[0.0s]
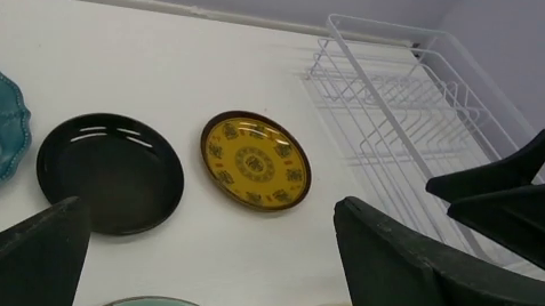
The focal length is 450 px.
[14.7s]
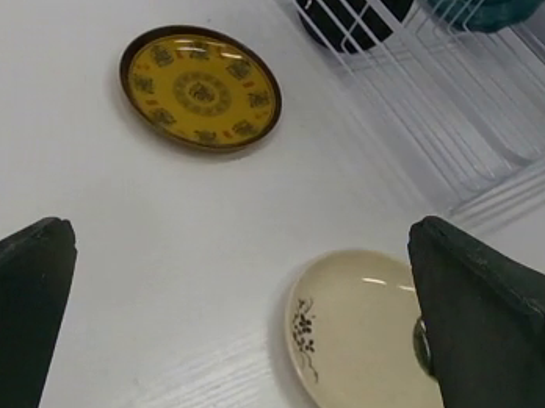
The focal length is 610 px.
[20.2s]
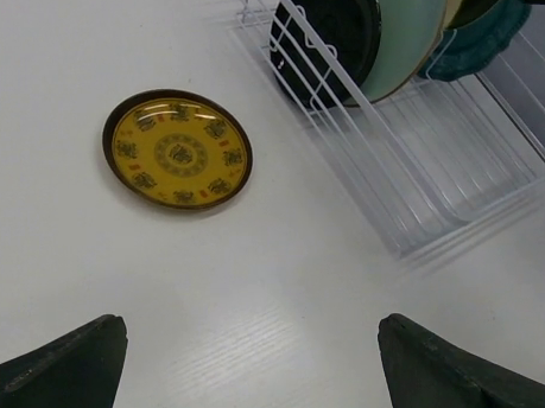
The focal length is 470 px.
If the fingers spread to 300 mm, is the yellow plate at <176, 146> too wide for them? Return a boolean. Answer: false
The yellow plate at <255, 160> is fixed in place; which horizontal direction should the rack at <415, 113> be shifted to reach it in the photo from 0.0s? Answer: left
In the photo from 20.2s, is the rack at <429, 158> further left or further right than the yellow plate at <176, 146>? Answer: right
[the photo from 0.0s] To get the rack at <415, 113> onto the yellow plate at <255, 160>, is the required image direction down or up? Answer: down
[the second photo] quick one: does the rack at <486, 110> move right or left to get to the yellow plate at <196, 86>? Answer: left
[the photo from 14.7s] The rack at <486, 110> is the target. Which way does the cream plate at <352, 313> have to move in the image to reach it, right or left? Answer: right
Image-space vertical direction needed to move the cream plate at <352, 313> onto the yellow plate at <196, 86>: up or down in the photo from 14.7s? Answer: up
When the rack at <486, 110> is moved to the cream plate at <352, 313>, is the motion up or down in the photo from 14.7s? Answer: down
